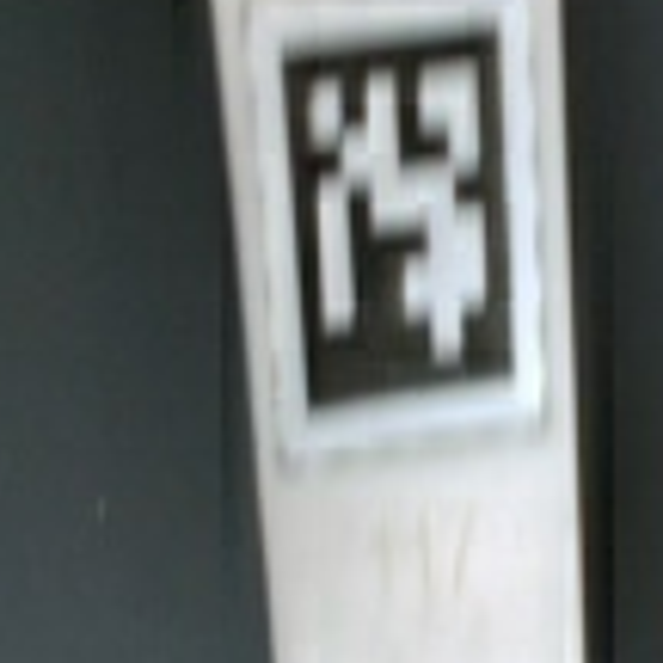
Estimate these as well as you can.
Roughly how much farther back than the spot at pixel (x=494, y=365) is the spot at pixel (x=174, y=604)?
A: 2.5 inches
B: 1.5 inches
B: 1.5 inches
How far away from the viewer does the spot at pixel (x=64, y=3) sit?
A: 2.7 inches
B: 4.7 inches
B: 4.7 inches
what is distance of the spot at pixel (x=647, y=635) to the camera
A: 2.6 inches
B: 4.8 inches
B: 4.8 inches
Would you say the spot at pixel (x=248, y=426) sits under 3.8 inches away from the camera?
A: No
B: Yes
A: No
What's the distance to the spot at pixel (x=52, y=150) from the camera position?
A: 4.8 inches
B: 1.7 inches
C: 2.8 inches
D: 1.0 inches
A: 4.8 inches
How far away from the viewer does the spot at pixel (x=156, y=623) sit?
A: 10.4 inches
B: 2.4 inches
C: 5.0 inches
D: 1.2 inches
C: 5.0 inches
